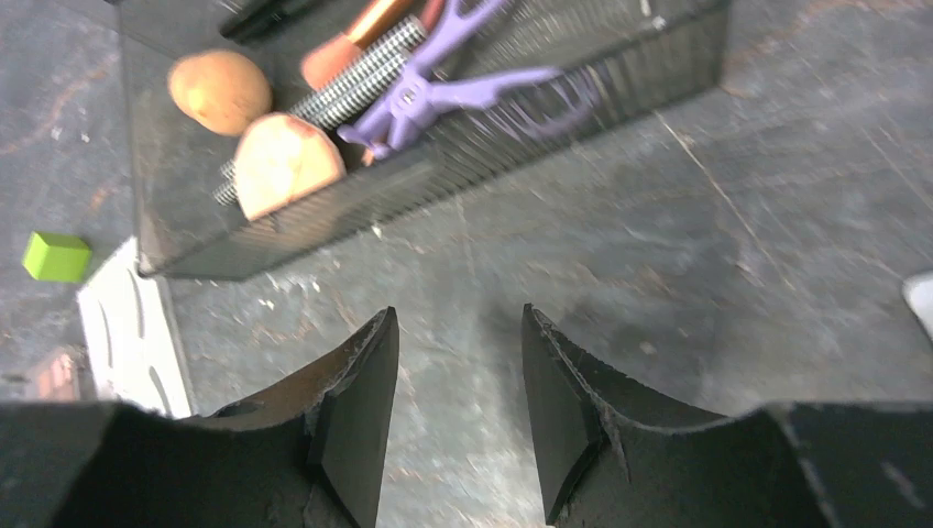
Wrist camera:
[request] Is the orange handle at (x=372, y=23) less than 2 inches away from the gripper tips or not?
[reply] no
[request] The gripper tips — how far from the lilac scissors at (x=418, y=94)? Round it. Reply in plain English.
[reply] The gap between the jaw tips and the lilac scissors at (x=418, y=94) is about 4 inches.
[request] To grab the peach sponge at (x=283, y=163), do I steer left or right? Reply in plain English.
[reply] Aligning the TCP with the peach sponge at (x=283, y=163) requires a shift to the left.
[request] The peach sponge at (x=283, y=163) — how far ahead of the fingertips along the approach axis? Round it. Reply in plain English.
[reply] For the fingertips to be even with the peach sponge at (x=283, y=163), the arm must advance 3 inches.
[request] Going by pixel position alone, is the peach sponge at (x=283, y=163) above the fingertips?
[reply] Yes.
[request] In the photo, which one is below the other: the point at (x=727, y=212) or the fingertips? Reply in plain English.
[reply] In the photo, the fingertips are below the point at (x=727, y=212).
